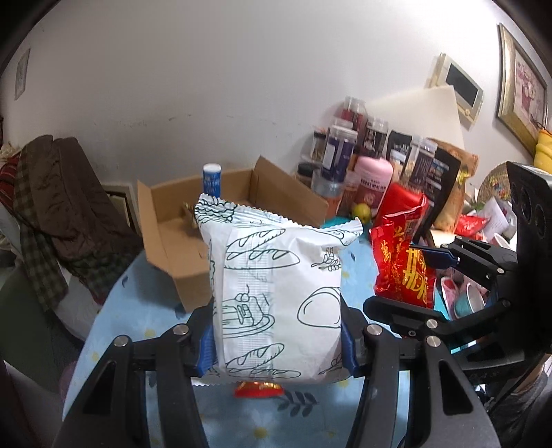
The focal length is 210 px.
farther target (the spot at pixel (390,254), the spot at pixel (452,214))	the spot at pixel (452,214)
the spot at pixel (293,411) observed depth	7.1 in
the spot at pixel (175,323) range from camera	9.9 in
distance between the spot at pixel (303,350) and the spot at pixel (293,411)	7.6 in
